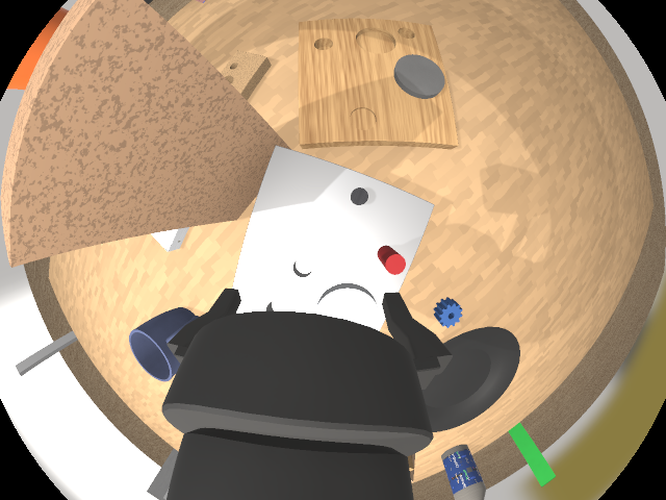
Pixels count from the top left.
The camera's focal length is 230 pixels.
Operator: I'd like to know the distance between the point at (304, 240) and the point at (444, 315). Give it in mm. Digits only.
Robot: 177
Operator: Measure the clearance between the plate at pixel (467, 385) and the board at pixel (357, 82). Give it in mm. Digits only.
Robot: 209
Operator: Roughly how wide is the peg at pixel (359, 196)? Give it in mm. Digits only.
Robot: 12
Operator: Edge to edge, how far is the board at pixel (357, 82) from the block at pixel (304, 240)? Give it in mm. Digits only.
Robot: 16
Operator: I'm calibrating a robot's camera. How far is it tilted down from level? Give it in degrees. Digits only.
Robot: 79
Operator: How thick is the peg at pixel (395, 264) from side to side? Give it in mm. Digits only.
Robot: 13
